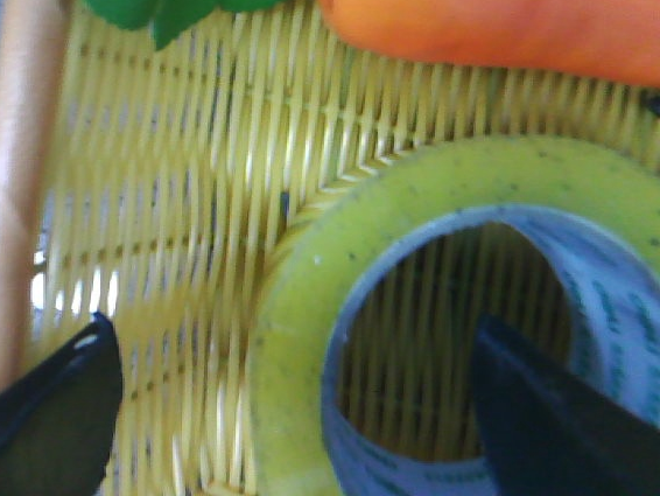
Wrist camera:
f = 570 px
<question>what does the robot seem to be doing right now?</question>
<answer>it looks like it's picking up or putting down a roll of tape in a basket.</answer>
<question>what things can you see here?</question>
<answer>a roll of tape, a yellow woven basket, an orange object, some green leaves and gripper fingers</answer>
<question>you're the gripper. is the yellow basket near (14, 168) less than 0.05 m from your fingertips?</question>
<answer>Nope.</answer>
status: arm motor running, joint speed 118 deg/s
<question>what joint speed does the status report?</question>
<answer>118 deg/s</answer>
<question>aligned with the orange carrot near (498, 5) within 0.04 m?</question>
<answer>Nope.</answer>
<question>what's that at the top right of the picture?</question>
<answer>it's a smooth orange object that looks like a toy carrot.</answer>
